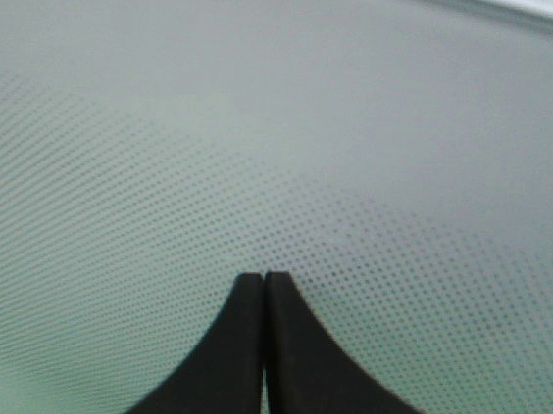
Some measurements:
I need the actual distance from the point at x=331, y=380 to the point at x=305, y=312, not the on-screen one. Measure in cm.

The distance is about 2.3cm.

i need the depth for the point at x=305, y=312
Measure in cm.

Close to 9.7cm.

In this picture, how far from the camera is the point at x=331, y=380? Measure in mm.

Somewhere near 75mm.

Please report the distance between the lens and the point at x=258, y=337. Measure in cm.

Somewhere near 9.2cm.

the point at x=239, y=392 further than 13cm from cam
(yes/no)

No

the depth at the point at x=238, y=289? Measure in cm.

10.7cm or so.

